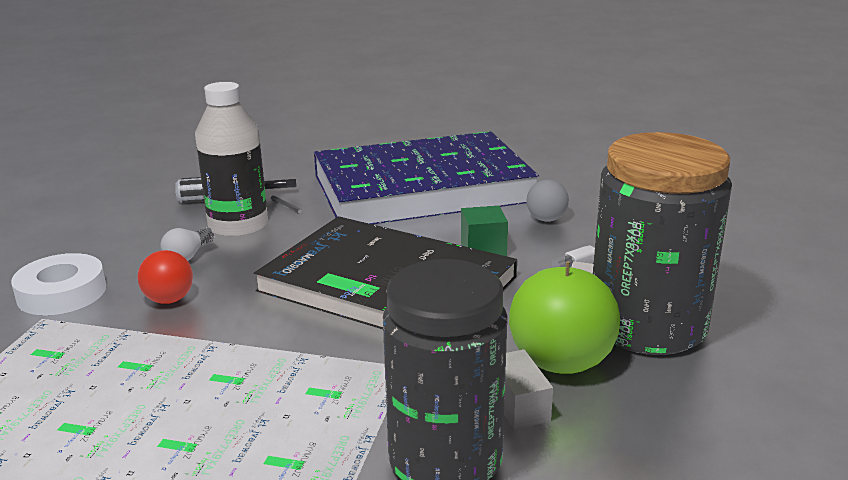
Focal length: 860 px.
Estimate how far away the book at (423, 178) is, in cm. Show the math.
Physical span ≈ 21.2 cm
Opposite edges: (322, 190), (529, 166)
Span in pixels = √((529 − 322)² + (190 − 166)²) = 208 px
Distance = focal length × physical span / span in pixels = 860 × 21.2 / 208 = 87.7 cm
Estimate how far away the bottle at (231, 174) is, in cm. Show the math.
Physical span ≈ 14.0 cm
Opposite edges: (221, 82), (238, 234)
Span in pixels = √((238 − 221)² + (234 − 82)²) = 153 px
Distance = focal length × physical span / span in pixels = 860 × 14.0 / 153 = 78.7 cm
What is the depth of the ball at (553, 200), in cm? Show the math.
Physical span ≈ 3.8 cm
Opposite edges: (527, 200), (568, 200)
Span in pixels = 568 − 527 = 41 px
Distance = focal length × physical span / span in pixels = 860 × 3.8 / 41 = 79.7 cm
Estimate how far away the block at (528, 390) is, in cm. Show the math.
Physical span ≈ 4.6 cm
Opposite edges: (527, 426), (530, 357)
Span in pixels = √((530 − 527)² + (426 − 357)²) = 69 px
Distance = focal length × physical span / span in pixels = 860 × 4.6 / 69 = 57.3 cm
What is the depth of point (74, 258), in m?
0.730
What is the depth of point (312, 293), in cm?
68.4
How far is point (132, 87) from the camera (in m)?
1.242
